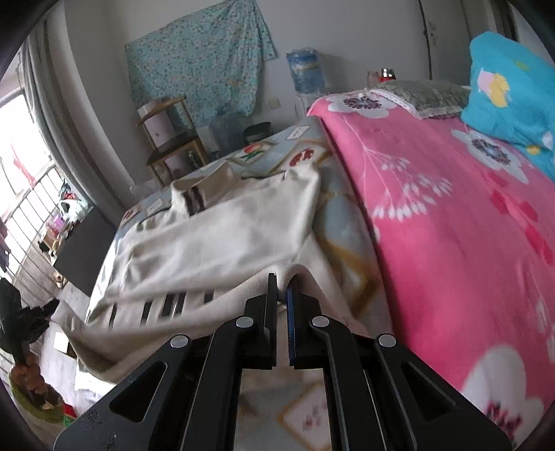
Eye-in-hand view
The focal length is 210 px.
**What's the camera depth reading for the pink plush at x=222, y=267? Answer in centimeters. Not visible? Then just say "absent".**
absent

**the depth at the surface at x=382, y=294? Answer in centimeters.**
That's 22.0 cm.

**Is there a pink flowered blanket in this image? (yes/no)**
Yes

